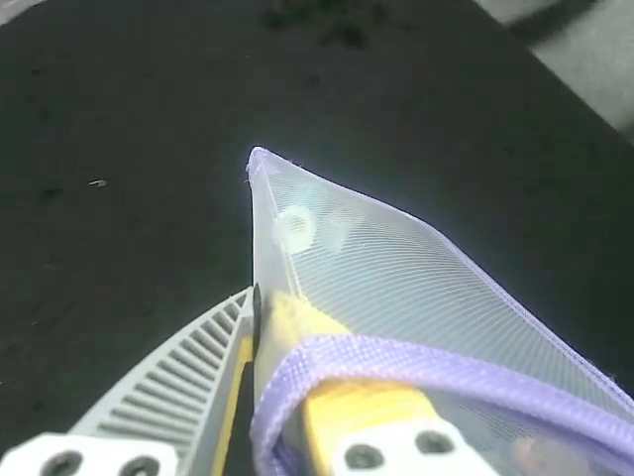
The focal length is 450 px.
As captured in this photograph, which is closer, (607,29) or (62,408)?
(62,408)

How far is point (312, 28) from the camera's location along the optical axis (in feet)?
1.227

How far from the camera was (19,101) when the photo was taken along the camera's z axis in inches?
12.96

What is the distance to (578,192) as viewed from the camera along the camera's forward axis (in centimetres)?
34.6

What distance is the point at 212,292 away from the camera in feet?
0.989

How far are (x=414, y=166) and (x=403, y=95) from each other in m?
0.062

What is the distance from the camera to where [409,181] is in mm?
339

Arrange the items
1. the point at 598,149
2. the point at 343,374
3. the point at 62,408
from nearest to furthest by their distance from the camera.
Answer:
the point at 343,374 → the point at 62,408 → the point at 598,149

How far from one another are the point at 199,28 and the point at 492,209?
0.269 metres

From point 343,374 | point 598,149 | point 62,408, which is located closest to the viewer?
point 343,374

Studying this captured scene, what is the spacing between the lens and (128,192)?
316mm

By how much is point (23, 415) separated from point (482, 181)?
0.346m

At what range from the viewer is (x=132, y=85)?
340mm

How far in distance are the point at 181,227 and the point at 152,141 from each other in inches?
2.75

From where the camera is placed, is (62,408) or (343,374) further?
(62,408)

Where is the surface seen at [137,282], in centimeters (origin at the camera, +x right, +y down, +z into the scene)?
(-11.2, 3.3, 29.8)

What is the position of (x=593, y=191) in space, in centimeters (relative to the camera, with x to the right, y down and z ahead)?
(22.0, -3.1, 34.7)

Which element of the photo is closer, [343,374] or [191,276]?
[343,374]

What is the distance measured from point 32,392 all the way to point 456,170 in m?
0.324

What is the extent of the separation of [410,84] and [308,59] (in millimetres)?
85

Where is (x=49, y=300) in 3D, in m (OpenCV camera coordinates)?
(-0.165, 0.044, 0.291)

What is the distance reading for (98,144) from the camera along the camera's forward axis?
1.064ft

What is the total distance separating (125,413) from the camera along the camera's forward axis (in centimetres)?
8.2
